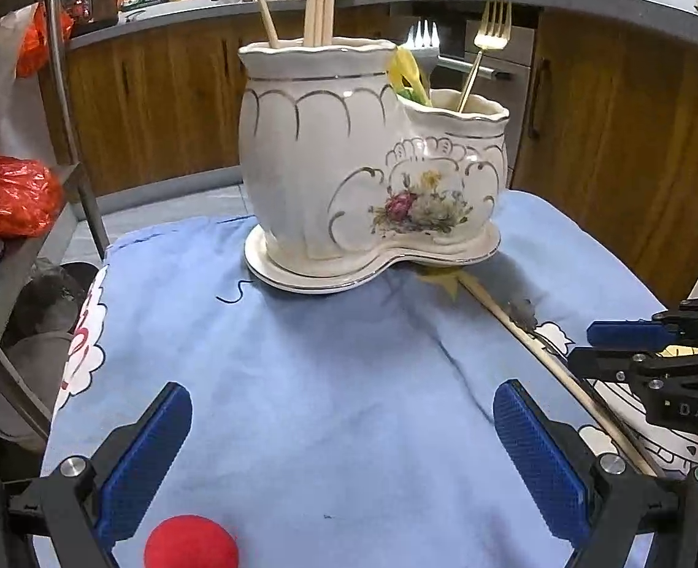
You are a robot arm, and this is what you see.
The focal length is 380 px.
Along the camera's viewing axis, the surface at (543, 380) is 186mm out.
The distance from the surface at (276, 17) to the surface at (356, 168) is 1401mm.
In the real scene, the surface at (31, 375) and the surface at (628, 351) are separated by 766mm, point to point.
